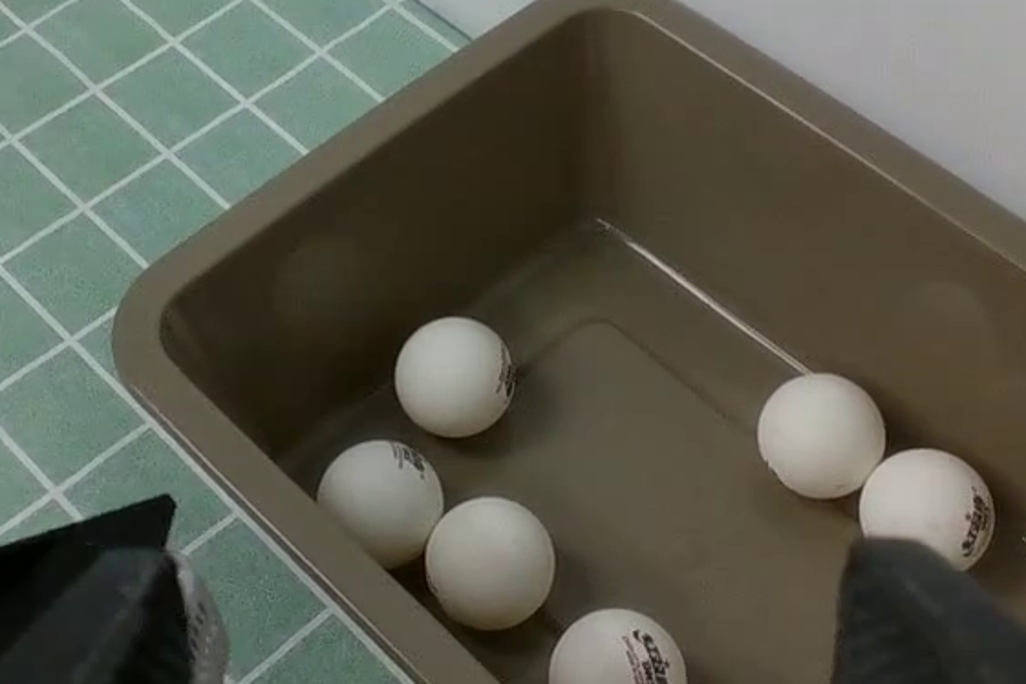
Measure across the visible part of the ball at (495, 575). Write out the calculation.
Physical span: about 4.0 cm
Edges: (461, 506), (519, 622)
Span in pixels = sqrt((519 - 461)^2 + (622 - 506)^2) = 130 px
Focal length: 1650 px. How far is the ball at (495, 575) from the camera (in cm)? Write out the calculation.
Depth = focal length * physical span / span in pixels = 1650 * 4.0 / 130 = 50.8 cm
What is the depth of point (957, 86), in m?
0.501
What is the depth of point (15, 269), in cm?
63.0
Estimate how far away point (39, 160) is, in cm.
66.7
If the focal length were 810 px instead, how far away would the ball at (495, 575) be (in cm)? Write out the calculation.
Depth = focal length * physical span / span in pixels = 810 * 4.0 / 130 = 24.9 cm
